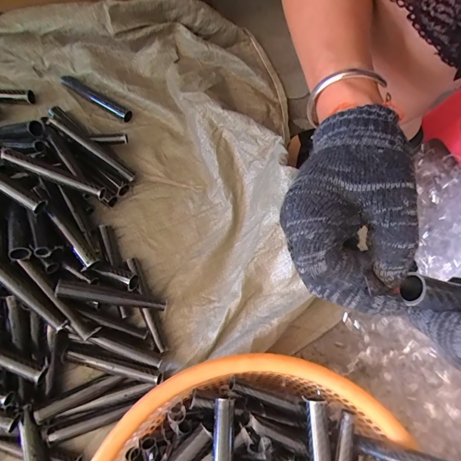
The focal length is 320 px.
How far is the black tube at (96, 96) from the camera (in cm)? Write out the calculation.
Edge pixels: (61, 77), (131, 118)
True size ≈ 14.9 cm
Apparent size = sqrt((131 - 61)^2 + (118 - 77)^2) = 81 px
Depth = focal length * true size / apparent size = 320 * 14.9 / 81 = 58.9 cm
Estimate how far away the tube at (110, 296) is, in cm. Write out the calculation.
Edge pixels: (56, 286), (165, 305)
True size ≈ 15.7 cm
Apparent size = sqrt((165 - 56)^2 + (305 - 286)^2) = 111 px
Depth = focal length * true size / apparent size = 320 * 15.7 / 111 = 45.3 cm
